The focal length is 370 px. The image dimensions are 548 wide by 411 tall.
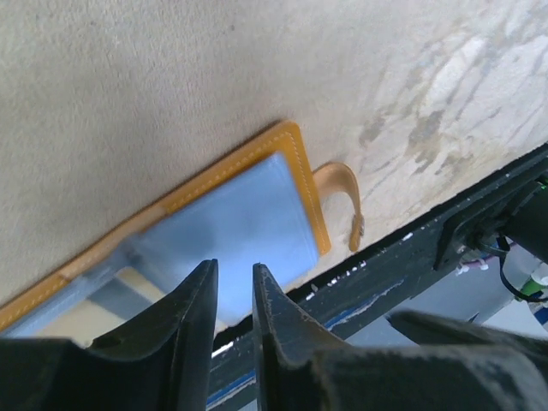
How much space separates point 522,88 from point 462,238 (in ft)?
0.448

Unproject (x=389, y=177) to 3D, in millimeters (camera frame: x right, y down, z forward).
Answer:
(66, -16, 217)

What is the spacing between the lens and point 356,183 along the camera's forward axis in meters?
0.199

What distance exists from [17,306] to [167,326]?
0.078m

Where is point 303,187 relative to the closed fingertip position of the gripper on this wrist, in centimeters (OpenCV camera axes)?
(2.9, -3.3, 1.1)

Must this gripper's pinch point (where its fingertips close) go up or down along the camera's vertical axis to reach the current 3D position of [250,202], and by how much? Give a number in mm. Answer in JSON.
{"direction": "up", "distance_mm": 27}

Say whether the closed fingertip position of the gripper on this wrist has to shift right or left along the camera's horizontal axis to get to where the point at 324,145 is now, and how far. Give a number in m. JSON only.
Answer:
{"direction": "right", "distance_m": 0.039}

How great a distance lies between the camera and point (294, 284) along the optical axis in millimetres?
238

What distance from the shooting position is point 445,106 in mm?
203

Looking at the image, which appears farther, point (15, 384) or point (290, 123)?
point (290, 123)

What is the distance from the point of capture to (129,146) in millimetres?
113

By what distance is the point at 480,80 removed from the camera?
0.677ft

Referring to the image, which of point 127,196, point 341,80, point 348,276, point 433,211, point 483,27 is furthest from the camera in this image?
point 433,211

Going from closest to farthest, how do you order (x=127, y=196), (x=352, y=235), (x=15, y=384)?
(x=15, y=384)
(x=127, y=196)
(x=352, y=235)

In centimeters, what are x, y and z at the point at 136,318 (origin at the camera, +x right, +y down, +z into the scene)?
(-3.3, 2.7, 8.6)

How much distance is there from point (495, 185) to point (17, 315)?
345 millimetres

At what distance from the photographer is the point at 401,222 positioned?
0.877ft

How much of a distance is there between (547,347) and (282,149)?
0.339 feet

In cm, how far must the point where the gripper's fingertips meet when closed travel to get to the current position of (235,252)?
1.5

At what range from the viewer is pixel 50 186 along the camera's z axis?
0.349ft

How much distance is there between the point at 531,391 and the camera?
1.25 inches

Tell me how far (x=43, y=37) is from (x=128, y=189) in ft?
0.171

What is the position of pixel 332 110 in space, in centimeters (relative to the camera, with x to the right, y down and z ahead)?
(2.4, -4.0, 15.5)

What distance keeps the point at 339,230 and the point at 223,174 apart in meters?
0.110

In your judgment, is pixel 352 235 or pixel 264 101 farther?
pixel 352 235

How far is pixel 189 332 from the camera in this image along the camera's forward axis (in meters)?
0.079

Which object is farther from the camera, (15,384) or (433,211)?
(433,211)
